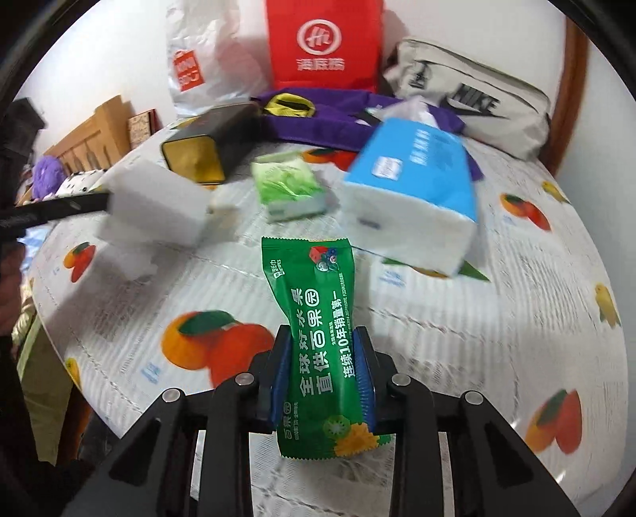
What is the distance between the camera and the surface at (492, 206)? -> Around 8.6 inches.
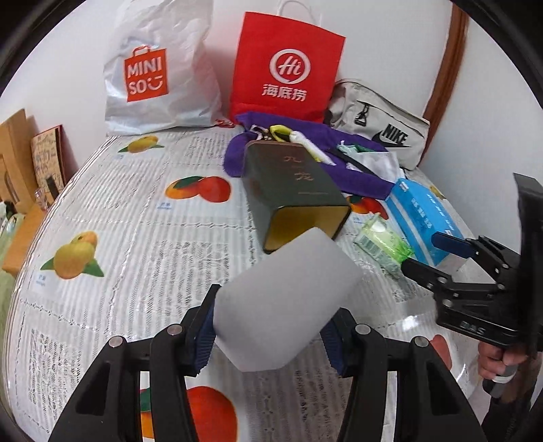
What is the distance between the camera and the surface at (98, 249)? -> Around 6.3 inches.
